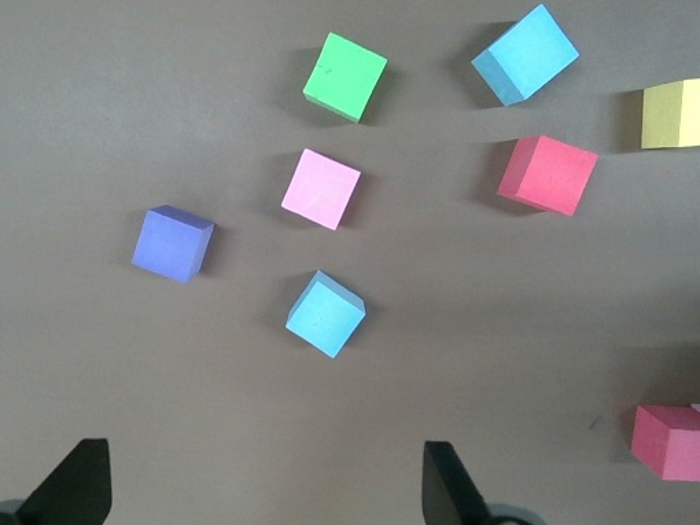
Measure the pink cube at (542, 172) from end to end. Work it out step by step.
True size ≈ 7.5 cm
Endpoints: (509, 161), (583, 187)
Size in the image = sqrt((583 - 509)^2 + (187 - 161)^2) = 78 px
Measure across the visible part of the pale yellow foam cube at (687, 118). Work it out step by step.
True size ≈ 6.0 cm
Endpoints: (685, 79), (690, 145)
Size in the image = sqrt((690 - 685)^2 + (145 - 79)^2) = 66 px
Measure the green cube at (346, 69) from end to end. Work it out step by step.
True size ≈ 6.2 cm
Endpoints: (329, 108), (358, 46)
Size in the image = sqrt((358 - 329)^2 + (108 - 46)^2) = 68 px
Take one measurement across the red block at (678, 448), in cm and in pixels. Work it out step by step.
True size ≈ 7.9 cm
Endpoints: (677, 480), (681, 407)
Size in the image = sqrt((681 - 677)^2 + (480 - 407)^2) = 73 px
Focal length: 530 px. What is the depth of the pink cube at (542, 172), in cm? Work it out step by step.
Distance = focal length * true size / size in the image = 530 * 7.5 / 78 = 51.0 cm
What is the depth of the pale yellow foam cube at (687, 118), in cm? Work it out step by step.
Distance = focal length * true size / size in the image = 530 * 6.0 / 66 = 48.2 cm
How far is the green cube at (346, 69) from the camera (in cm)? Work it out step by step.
Distance = focal length * true size / size in the image = 530 * 6.2 / 68 = 48.3 cm
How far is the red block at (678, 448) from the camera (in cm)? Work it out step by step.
Distance = focal length * true size / size in the image = 530 * 7.9 / 73 = 57.4 cm
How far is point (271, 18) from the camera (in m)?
0.548
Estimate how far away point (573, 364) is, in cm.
60.7
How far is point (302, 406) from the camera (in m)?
0.632
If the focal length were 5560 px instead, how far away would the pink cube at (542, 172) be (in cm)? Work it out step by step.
Distance = focal length * true size / size in the image = 5560 * 7.5 / 78 = 534.6 cm
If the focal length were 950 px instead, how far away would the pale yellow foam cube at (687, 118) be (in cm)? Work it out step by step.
Distance = focal length * true size / size in the image = 950 * 6.0 / 66 = 86.4 cm
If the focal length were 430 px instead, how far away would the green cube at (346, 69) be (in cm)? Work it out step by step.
Distance = focal length * true size / size in the image = 430 * 6.2 / 68 = 39.2 cm
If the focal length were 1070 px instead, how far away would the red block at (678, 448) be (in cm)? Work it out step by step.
Distance = focal length * true size / size in the image = 1070 * 7.9 / 73 = 115.8 cm
